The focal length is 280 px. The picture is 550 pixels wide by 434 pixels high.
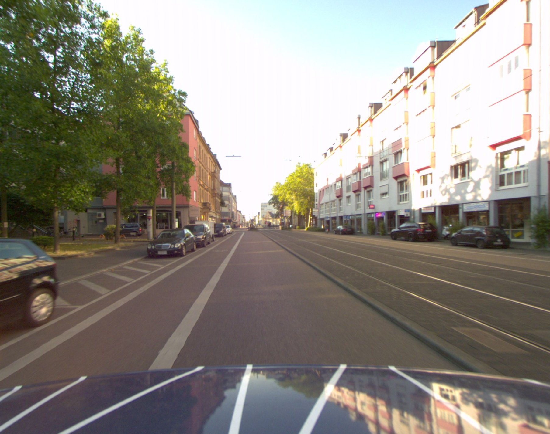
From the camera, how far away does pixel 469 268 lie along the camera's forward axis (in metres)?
8.84

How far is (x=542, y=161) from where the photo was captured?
17.6m

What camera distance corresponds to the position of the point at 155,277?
28.3ft

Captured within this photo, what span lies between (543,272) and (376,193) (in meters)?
31.1

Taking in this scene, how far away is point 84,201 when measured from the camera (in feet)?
45.4

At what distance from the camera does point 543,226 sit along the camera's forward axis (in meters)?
17.2

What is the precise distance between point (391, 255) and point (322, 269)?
5.00 m

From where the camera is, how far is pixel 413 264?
954 centimetres

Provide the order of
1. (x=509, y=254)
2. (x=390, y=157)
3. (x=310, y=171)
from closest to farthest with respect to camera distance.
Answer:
(x=509, y=254), (x=390, y=157), (x=310, y=171)

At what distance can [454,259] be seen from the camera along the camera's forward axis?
10958 mm

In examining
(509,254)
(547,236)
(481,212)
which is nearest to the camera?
(509,254)

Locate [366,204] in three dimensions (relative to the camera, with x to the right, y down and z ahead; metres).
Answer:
(12.91, -1.70, 41.71)

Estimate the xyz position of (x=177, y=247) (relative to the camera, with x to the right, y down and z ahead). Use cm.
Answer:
(-492, 153, 1324)

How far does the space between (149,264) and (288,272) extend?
6.92 m

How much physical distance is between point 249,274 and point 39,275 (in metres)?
5.76

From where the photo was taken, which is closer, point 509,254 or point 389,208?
point 509,254

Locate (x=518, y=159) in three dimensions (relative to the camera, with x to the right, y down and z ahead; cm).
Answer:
(1546, -363, 1958)

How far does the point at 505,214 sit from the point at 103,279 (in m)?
30.8

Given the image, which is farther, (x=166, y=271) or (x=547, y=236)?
(x=547, y=236)

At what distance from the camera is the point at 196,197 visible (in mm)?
39357

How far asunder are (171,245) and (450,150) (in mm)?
24005

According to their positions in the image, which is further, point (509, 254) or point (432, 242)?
point (432, 242)

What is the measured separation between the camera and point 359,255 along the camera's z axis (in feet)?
40.4
